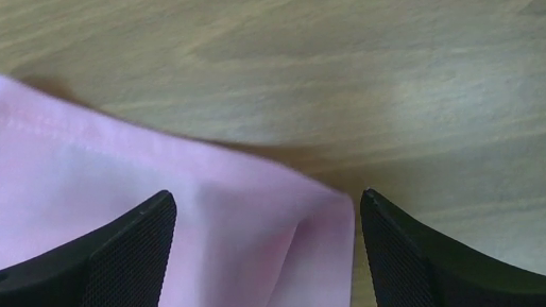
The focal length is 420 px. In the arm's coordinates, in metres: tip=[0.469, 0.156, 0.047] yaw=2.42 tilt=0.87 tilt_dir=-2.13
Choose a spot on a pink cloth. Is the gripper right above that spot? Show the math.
Pink cloth: at (39, 169)
Where the gripper would land: (280, 189)
Offset right in the image ≈ -0.108 m
Offset up in the image ≈ 0.009 m
Image right, in the arm's axes = (cos(yaw), sin(yaw)) = (cos(2.42), sin(2.42)) = (-0.751, 0.661)
Image up, in the arm's axes = (-sin(yaw), cos(yaw)) = (-0.661, -0.751)
Move = offset right × image right + offset up × image up = -0.108 × (-0.751, 0.661) + 0.009 × (-0.661, -0.751) = (0.075, -0.078) m
New position = tip + move = (0.469, 0.156) + (0.075, -0.078) = (0.544, 0.078) m
Distance to move = √(0.075² + (-0.078)²) = 0.108 m
Lined up (within 0.02 m)? 0.108 ≥ 0.02, so no
